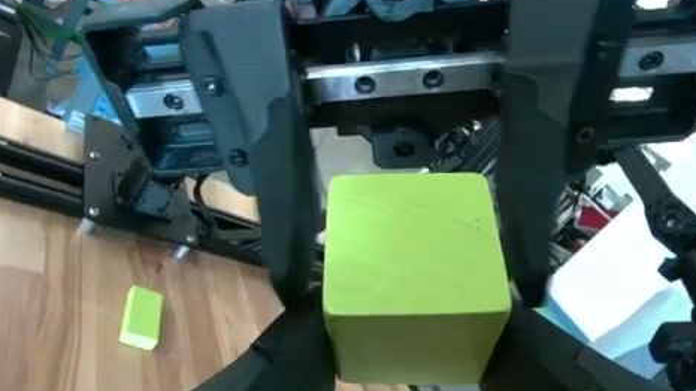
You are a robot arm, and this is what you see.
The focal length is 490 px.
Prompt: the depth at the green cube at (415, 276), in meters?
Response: 0.08 m.

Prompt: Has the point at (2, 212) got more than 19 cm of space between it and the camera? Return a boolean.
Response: True

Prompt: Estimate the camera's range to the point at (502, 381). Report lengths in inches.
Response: 3 in.

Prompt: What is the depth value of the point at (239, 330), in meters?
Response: 0.53 m.

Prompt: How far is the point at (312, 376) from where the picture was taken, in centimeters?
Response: 7 cm.

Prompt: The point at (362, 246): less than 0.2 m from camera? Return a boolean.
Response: True

